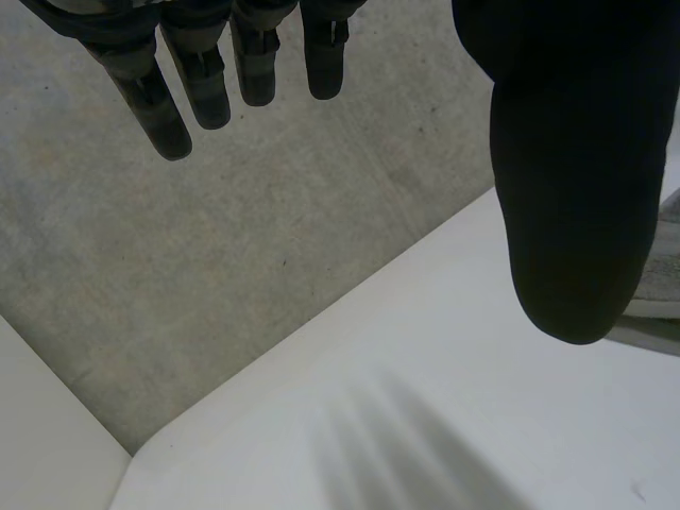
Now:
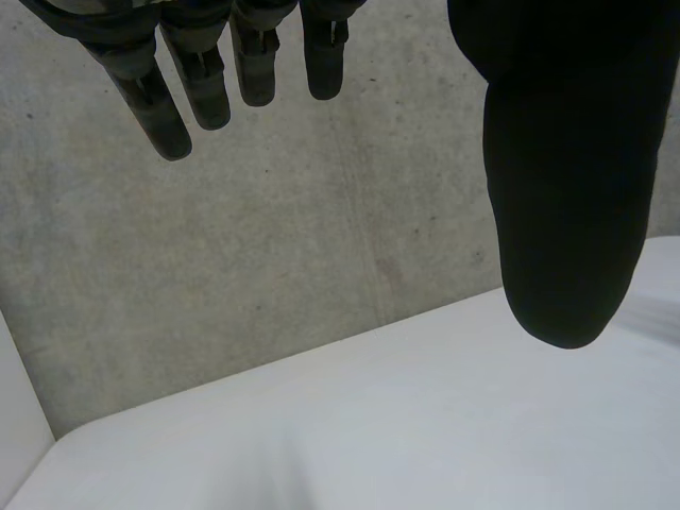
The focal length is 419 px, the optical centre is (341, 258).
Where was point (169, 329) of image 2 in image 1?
[202, 314]
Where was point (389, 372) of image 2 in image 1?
[441, 273]
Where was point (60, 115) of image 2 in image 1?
[10, 129]
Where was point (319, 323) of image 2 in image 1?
[352, 259]
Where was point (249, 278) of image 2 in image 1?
[264, 236]
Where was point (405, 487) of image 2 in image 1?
[502, 361]
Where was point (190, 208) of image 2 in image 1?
[178, 182]
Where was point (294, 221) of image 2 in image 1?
[289, 160]
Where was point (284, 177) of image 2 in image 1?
[262, 118]
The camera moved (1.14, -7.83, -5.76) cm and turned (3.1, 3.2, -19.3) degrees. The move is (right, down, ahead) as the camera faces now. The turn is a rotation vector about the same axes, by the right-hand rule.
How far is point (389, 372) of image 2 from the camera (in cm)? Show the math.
In image 1: (441, 273)
Lens distortion: small
Without the rotation = (441, 273) rotated by (-3.1, -3.2, 19.3) degrees = (403, 323)
Parallax in y = 323 − 372 = -49 px
Pixels from centre = 323 − 258 = 65 px
Depth = (focal length × move down − pixels from centre × move ahead) ÷ parallax = (419 × (-7.83) − 65 × (-5.76)) ÷ (-49) = (-3280.77 − (-374.4)) ÷ (-49) = -2906.37 ÷ (-49) = 59.3 cm
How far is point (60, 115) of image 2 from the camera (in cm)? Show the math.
In image 1: (10, 129)
Lens distortion: small
Without the rotation = (10, 129) rotated by (-3.1, -3.2, 19.3) degrees = (39, 41)
Parallax in y = 41 − 115 = -74 px
Pixels from centre = 41 − 258 = -217 px
Depth = (focal length × move down − pixels from centre × move ahead) ÷ parallax = (419 × (-7.83) − (-217) × (-5.76)) ÷ (-74) = (-3280.77 − 1249.92) ÷ (-74) = -4530.69 ÷ (-74) = 61.2 cm
